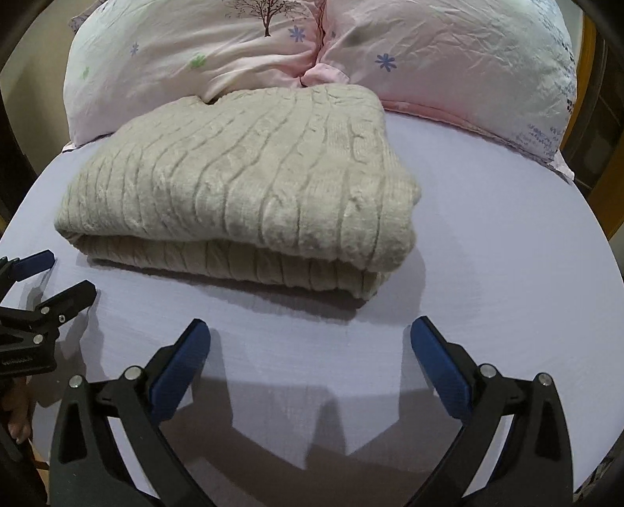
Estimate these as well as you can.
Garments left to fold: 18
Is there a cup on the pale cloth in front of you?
No, there is no cup on the cloth.

Which is closest to the camera between the spot at (200, 317) and the sweater at (242, 182)? Format: JSON
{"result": "sweater at (242, 182)"}

I'd like the distance from the camera to the spot at (377, 303). Answer in centimeters. Format: JSON
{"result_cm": 11.3}

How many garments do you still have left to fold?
18 garments

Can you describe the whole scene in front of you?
A folded cream cable-knit item lies on a surface covered with a pale lavender-white cloth, with two patterned pillows behind it. My dark gripper fingers with blue pads reach in from the bottom, and part of another similar gripper shows at the left edge.

Where along the depth axis is the spot at (110, 195), counting from the camera? Answer in centimeters. Format: JSON
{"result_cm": 9.1}

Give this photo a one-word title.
Folding

